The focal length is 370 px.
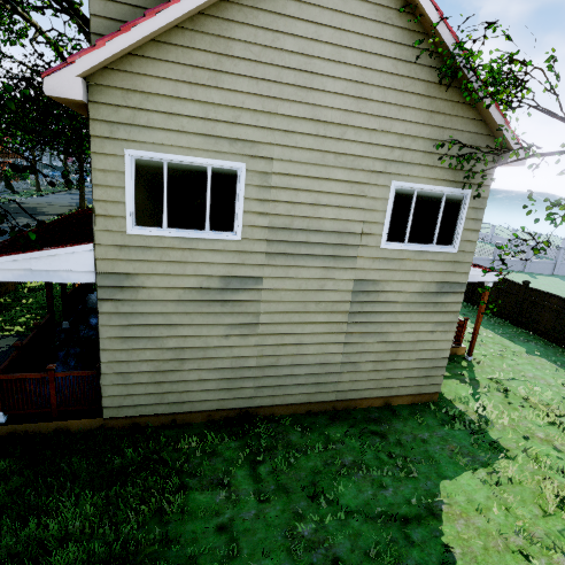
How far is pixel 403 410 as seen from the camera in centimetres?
907

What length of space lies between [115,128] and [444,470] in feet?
28.5

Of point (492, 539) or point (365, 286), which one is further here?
point (365, 286)

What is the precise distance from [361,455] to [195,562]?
12.1 ft

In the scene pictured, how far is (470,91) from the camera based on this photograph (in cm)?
660

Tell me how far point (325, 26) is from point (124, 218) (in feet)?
15.7

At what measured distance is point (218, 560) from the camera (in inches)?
202

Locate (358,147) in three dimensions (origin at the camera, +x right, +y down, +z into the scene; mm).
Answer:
(1485, -2607, 7116)

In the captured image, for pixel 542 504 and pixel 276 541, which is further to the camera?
pixel 542 504

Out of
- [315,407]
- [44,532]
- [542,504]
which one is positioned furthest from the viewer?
[315,407]

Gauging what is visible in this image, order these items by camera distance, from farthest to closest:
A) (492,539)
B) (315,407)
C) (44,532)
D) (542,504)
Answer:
(315,407) → (542,504) → (492,539) → (44,532)

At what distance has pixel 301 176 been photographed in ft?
23.0

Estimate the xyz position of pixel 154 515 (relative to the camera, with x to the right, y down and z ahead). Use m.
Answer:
(-2.00, 3.64, 5.74)

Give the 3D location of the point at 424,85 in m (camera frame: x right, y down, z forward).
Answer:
(2.75, -3.80, 7.08)

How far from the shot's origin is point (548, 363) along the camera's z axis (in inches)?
497

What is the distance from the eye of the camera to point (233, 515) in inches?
230

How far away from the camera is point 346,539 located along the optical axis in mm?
5601

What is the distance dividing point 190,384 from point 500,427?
7427 mm

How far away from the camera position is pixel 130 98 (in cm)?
596

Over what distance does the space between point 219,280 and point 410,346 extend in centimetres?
490

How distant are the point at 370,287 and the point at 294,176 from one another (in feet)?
9.65

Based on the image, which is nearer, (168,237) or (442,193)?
(168,237)

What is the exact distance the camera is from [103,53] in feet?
18.0
